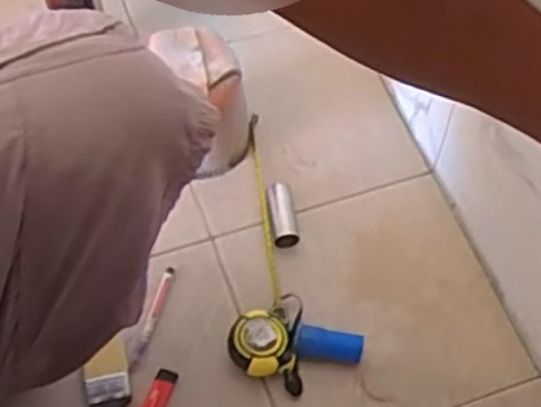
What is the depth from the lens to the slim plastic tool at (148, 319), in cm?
89.7
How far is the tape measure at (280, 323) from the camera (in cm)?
92.2
